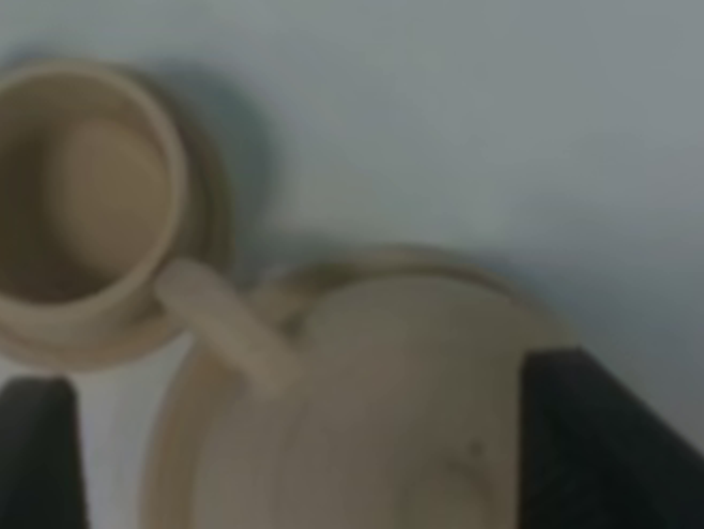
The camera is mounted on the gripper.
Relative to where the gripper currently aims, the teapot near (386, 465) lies 1.0 in right and 2.8 in down.
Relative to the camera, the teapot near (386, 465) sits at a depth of 8.9 in.
